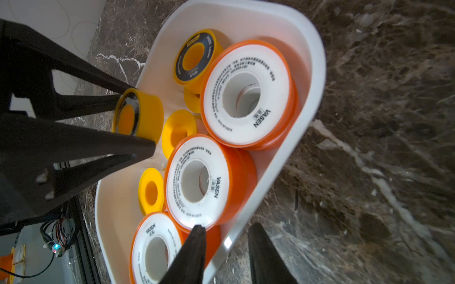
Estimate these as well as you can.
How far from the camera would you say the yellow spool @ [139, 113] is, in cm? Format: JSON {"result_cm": 12.4}
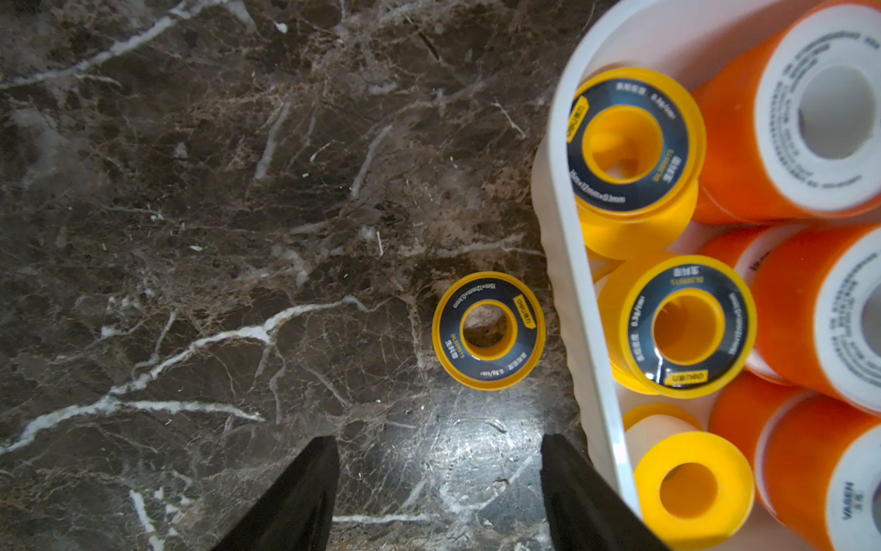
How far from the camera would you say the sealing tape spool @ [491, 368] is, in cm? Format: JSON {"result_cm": 15.6}
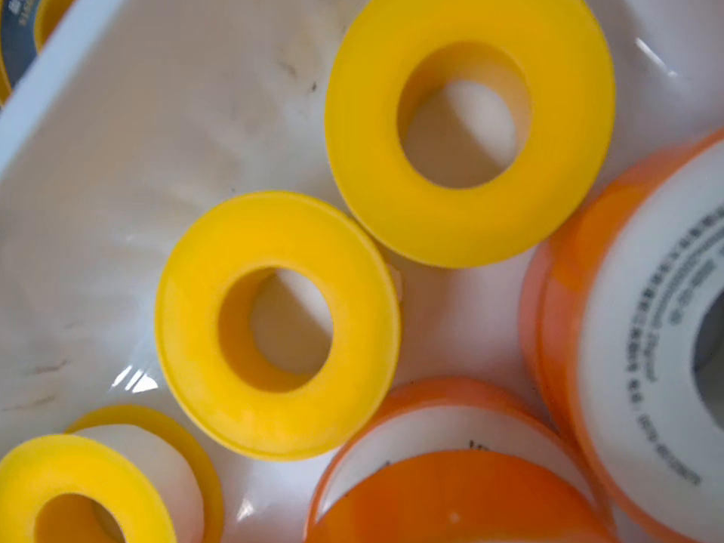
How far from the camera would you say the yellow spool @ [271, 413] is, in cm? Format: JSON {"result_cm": 11.8}
